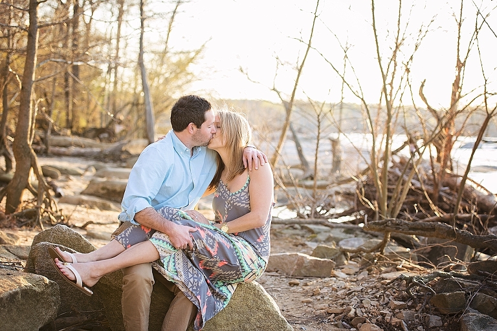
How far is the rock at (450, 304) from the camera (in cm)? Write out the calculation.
Edge pixels: (431, 304), (467, 300)
Physical size ≈ 21.5 cm
Apparent size = √((467 - 431)² + (304 - 300)²) = 36 px
Focal length ≈ 970 px
Distance from the camera = focal length · physical size / apparent size = 970 · 21.5 / 36 = 579.3 cm
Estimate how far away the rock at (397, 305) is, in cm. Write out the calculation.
Edge pixels: (388, 304), (407, 306)
Physical size ≈ 11.2 cm
Apparent size = √((407 - 388)² + (306 - 304)²) = 19 px
Distance from the camera = focal length · physical size / apparent size = 970 · 11.2 / 19 = 571.8 cm
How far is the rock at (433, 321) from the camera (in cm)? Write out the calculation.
Edge pixels: (425, 321), (442, 321)
Physical size ≈ 9.6 cm
Apparent size = 442 - 425 = 17 px
Distance from the camera = focal length · physical size / apparent size = 970 · 9.6 / 17 = 547.8 cm
